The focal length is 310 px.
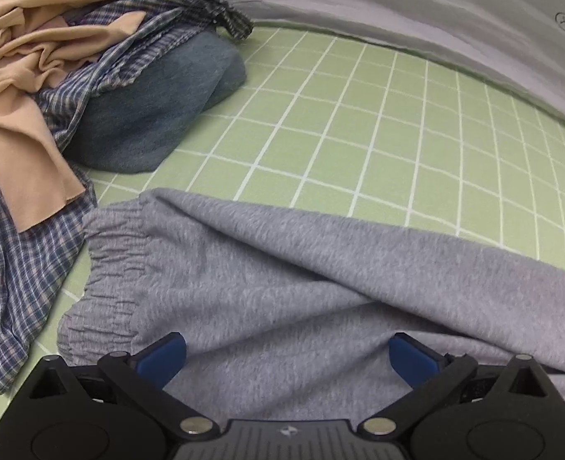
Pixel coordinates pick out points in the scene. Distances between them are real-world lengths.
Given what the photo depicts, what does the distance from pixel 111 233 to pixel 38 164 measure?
0.11 meters

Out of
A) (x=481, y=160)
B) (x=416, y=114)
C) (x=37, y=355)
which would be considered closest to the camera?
(x=37, y=355)

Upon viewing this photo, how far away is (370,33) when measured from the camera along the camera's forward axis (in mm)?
317

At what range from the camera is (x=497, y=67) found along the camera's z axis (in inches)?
10.88

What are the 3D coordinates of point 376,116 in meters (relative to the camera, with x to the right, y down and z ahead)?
(0.082, -0.101, 0.250)

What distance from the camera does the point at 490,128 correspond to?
24.6 cm

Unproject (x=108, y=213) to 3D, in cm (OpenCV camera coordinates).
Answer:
(-10.9, -1.2, 17.2)

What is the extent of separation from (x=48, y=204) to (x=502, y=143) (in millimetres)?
405

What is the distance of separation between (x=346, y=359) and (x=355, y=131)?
0.18 metres

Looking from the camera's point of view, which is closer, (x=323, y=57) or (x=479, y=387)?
(x=479, y=387)

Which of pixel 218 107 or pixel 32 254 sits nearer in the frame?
pixel 32 254

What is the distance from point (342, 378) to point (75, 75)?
0.30 m

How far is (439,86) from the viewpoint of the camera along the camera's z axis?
0.912 feet

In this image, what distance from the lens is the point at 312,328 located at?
14.2 cm

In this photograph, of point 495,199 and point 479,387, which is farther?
point 495,199

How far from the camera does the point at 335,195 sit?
0.688 feet

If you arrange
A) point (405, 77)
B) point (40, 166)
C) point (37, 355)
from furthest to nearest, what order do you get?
point (405, 77)
point (40, 166)
point (37, 355)

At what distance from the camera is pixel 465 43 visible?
0.937 feet

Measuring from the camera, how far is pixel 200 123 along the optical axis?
0.26 meters

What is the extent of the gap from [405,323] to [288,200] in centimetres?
11.1

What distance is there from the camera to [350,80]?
280mm

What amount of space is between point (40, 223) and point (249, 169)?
7.24 inches

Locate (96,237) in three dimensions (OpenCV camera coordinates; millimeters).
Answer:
(-116, 2, 169)
